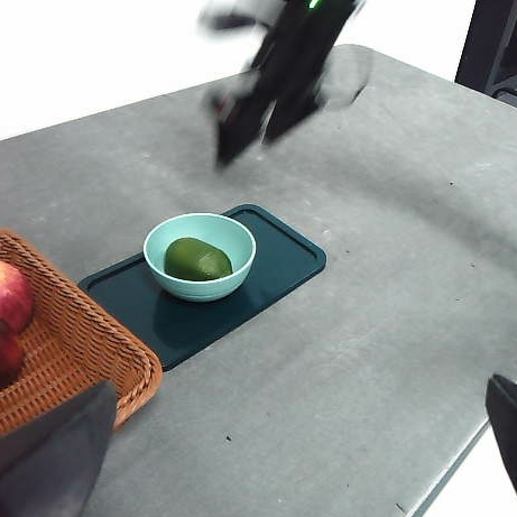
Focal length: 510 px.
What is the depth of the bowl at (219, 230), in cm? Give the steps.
Actual span: about 12.0 cm
Edge pixels: (145, 257), (254, 257)
Span in pixels = 254 - 145 = 109 px
Distance = focal length * actual span / span in pixels = 510 * 12.0 / 109 = 56.1 cm
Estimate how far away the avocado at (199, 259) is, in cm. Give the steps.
Actual span: about 7.2 cm
Edge pixels: (165, 259), (229, 259)
Span in pixels = 229 - 165 = 64 px
Distance = focal length * actual span / span in pixels = 510 * 7.2 / 64 = 57.4 cm
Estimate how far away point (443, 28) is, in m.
1.567
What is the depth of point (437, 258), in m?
0.678
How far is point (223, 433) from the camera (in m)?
0.466
